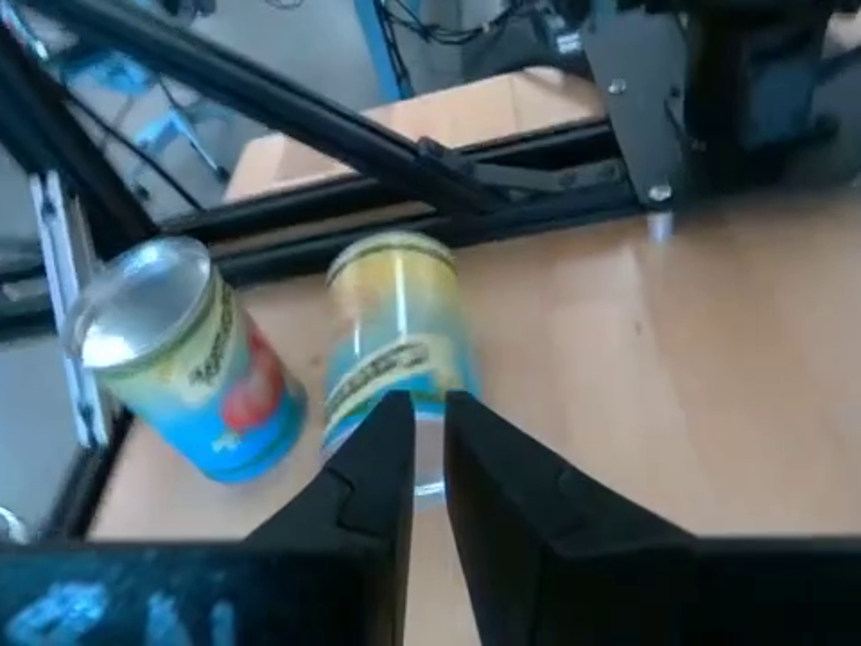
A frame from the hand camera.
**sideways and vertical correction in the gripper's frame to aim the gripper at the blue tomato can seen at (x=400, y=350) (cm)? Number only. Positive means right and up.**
-0.4, -3.0

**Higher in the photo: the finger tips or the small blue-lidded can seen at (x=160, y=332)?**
the small blue-lidded can seen at (x=160, y=332)

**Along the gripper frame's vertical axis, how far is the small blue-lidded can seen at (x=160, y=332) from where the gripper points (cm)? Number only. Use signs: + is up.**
-2.6

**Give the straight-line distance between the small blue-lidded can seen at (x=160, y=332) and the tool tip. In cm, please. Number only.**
14.6

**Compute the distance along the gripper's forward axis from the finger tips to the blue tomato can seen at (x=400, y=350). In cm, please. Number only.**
10.0

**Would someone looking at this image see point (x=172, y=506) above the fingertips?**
no

